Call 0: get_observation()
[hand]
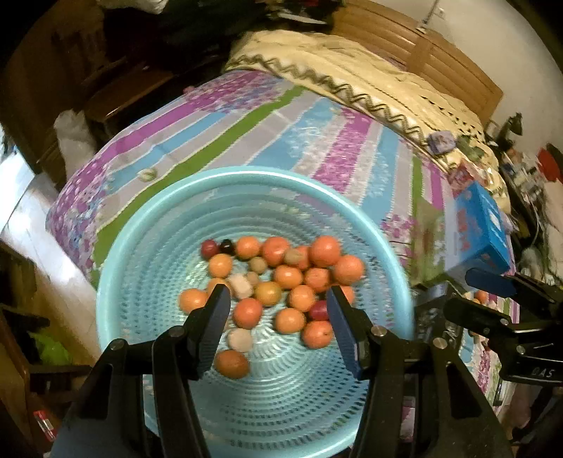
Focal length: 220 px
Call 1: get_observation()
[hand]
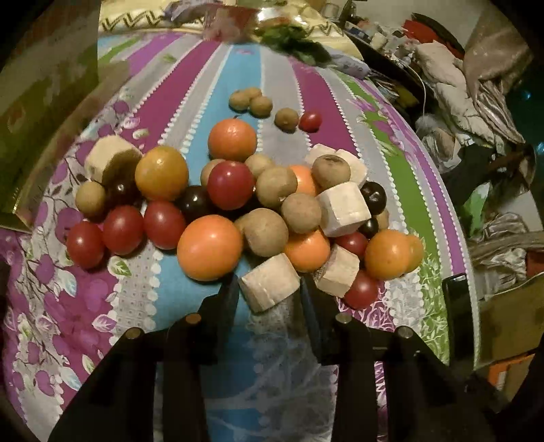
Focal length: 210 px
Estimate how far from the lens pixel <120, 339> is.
approx. 5.7 cm

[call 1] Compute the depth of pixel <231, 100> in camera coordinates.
approx. 19.8 cm

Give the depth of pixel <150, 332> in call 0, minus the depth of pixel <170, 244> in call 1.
8.9 cm

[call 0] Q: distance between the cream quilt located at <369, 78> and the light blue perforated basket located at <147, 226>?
approx. 99.5 cm

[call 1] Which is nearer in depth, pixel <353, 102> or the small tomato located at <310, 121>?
the small tomato located at <310, 121>

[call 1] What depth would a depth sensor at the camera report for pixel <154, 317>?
approx. 10.0 cm

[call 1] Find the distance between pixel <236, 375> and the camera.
approx. 9.9 cm

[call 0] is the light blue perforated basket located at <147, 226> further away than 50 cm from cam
no

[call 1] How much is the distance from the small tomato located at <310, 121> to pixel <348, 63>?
approx. 41.7 cm

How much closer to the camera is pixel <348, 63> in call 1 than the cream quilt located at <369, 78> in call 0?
28.9 cm

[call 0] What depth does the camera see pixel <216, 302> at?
approx. 9.8 cm

